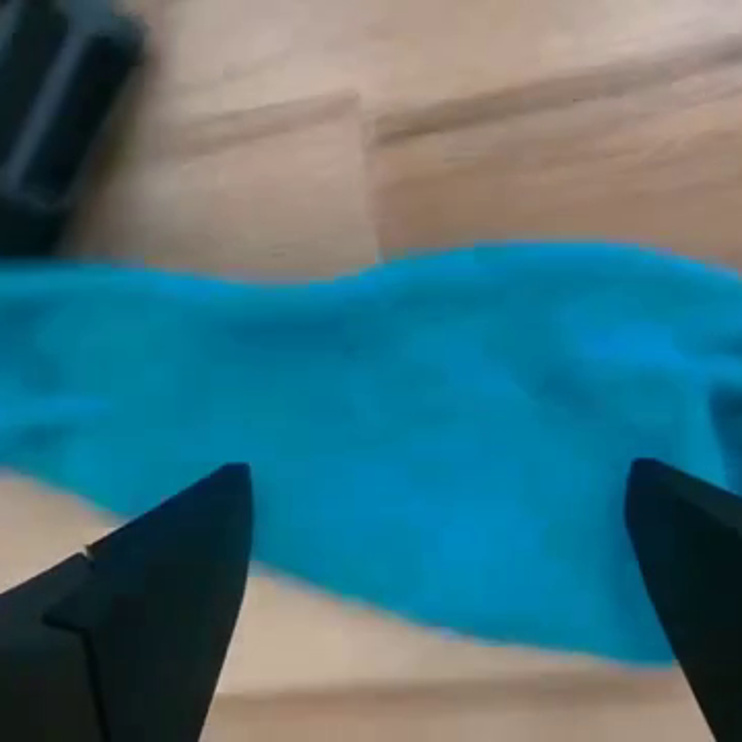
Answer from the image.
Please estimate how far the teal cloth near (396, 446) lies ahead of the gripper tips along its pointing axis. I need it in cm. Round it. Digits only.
1
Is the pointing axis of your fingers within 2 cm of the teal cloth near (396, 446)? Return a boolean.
true
